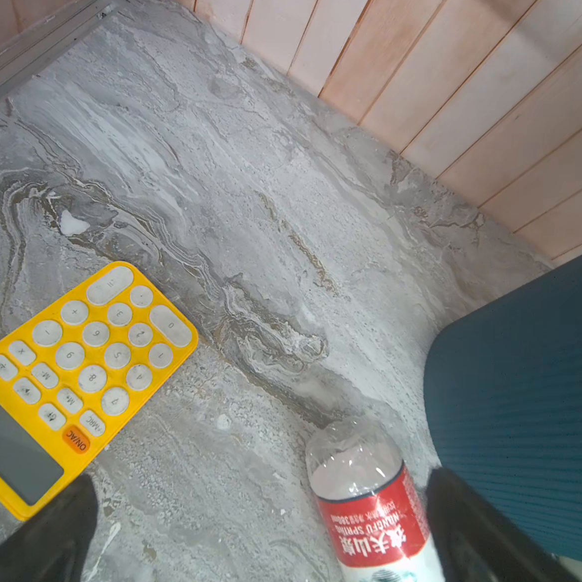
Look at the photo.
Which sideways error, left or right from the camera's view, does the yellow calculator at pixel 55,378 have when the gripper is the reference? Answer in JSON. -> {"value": "left"}
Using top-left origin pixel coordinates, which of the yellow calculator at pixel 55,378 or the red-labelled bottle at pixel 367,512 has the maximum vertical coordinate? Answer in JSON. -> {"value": "the red-labelled bottle"}
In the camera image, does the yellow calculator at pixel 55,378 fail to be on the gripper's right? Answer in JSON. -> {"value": "yes"}
